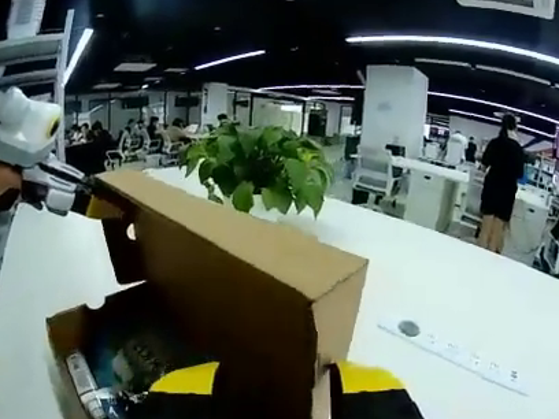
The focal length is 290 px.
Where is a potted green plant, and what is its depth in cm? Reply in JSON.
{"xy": [254, 167], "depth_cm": 62.0}
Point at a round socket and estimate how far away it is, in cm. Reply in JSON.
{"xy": [408, 327], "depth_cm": 43.6}
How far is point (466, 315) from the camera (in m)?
0.46
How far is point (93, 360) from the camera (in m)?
0.29
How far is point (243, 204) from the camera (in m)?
0.60
